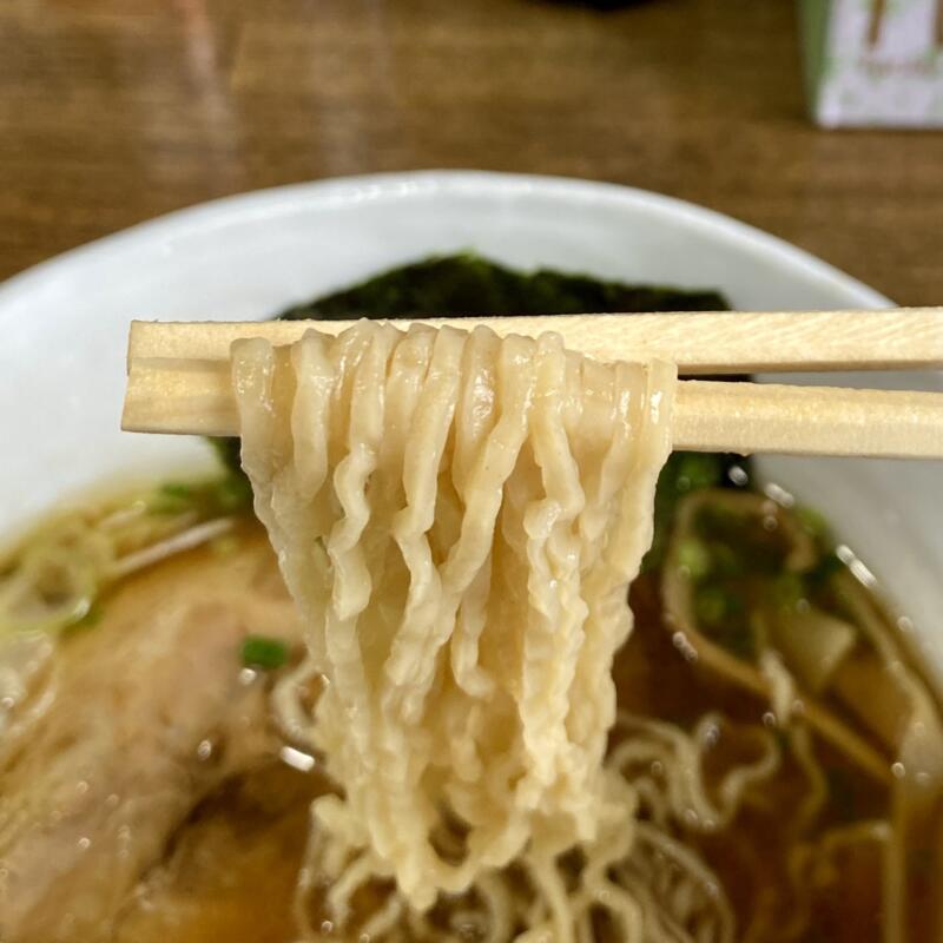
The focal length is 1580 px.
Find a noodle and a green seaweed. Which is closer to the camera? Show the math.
Noodle: pixel (454, 586), depth ~ 21.2 cm
Green seaweed: pixel (520, 295), depth ~ 29.9 cm
Depths: 21.2 < 29.9
Closer: noodle
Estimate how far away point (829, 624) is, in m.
0.287
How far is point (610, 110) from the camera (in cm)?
38.3
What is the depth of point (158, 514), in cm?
31.2
